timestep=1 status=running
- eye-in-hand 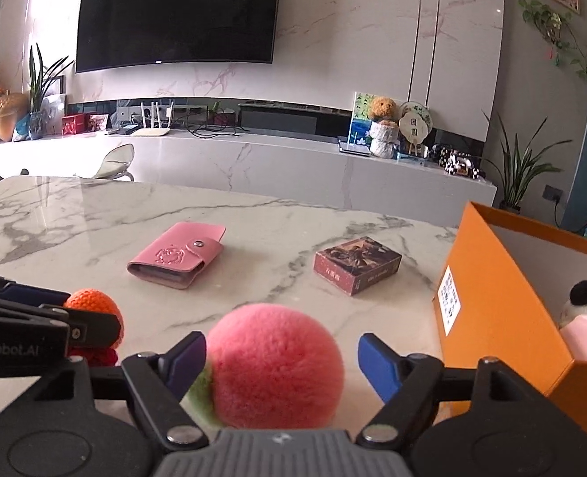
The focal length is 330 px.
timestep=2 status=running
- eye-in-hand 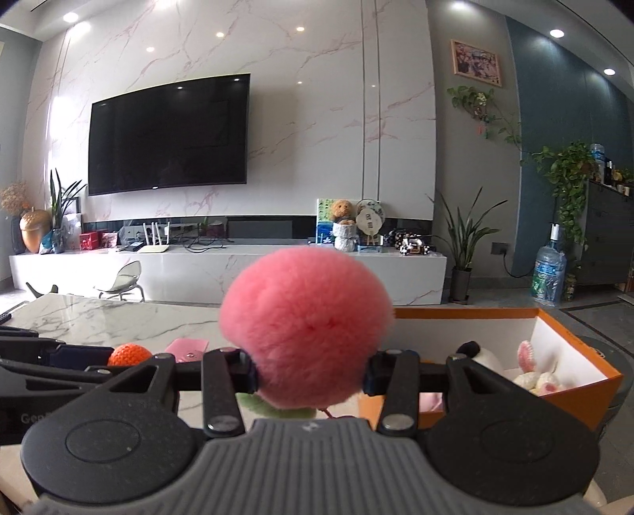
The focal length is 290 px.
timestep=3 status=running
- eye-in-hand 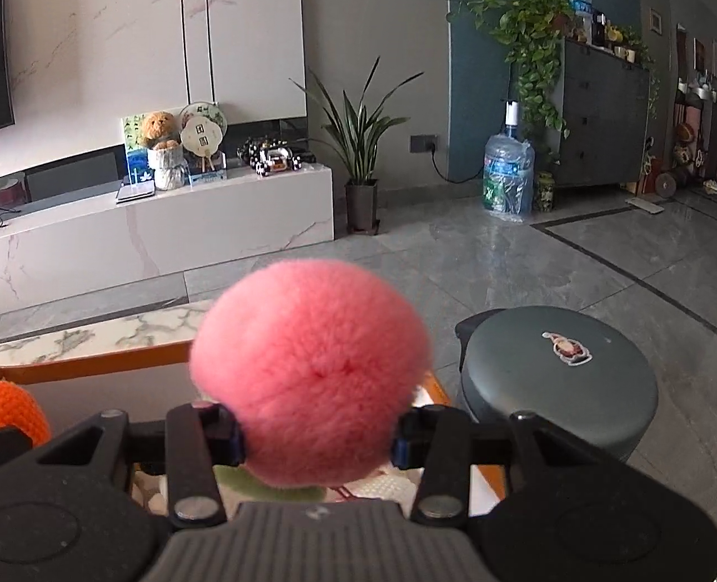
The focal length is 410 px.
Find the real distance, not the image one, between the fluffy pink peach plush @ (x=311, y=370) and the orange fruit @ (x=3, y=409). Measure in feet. 0.4 ft
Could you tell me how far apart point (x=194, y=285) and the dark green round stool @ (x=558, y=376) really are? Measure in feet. 4.1 ft
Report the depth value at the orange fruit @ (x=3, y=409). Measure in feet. 0.3 ft
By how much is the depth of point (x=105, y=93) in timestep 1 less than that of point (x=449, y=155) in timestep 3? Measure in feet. 1.4 ft
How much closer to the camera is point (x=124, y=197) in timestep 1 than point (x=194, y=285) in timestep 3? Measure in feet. 2.9 ft
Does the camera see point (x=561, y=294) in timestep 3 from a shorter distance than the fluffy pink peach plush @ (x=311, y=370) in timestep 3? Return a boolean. false
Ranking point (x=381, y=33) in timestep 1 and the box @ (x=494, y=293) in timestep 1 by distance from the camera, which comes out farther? point (x=381, y=33) in timestep 1
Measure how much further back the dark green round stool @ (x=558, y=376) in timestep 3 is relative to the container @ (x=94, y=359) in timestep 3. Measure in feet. 0.5 ft
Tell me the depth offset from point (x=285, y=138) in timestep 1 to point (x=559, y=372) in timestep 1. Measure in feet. -5.2 ft
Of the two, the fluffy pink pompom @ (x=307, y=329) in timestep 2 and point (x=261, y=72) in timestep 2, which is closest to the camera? the fluffy pink pompom @ (x=307, y=329) in timestep 2
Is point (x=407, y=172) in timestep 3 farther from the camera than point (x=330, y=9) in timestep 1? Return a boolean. true
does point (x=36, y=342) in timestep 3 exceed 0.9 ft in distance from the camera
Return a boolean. true
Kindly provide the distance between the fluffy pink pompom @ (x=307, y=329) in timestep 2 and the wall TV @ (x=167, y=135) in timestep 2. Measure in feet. 6.2 ft
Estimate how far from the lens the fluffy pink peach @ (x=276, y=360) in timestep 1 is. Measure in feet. 0.4 ft
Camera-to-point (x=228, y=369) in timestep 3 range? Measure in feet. 0.3 ft
